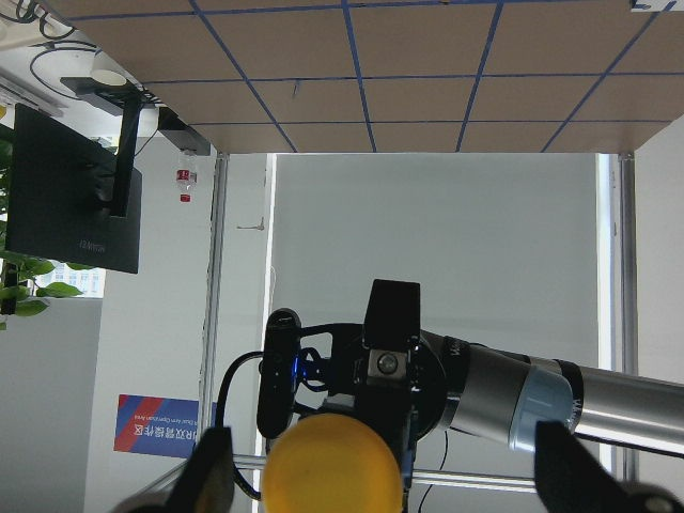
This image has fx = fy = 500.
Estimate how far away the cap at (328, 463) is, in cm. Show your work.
Real span ≈ 4.7 cm
Edges: (266, 463), (397, 463)
Span in pixels = 397 − 266 = 131 px
Depth = focal length × real span / span in pixels = 500 × 4.7 / 131 = 17.9 cm
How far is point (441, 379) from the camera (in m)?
0.32
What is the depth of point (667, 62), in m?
0.90
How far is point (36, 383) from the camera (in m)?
2.77
